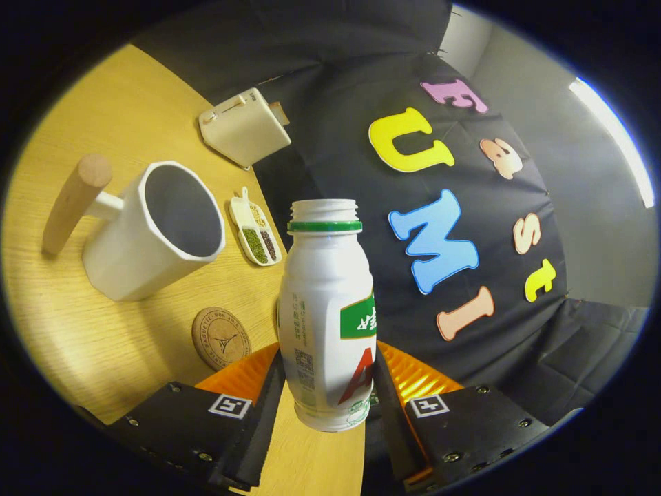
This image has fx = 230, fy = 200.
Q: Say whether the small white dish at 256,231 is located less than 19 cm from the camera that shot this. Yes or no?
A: no
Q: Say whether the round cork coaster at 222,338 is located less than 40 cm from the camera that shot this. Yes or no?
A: yes
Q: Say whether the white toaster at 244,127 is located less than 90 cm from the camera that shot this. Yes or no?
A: yes
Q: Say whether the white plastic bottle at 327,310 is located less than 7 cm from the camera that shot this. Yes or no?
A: no
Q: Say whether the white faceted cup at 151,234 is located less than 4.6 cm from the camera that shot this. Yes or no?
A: no
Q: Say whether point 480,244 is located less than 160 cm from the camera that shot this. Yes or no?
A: yes
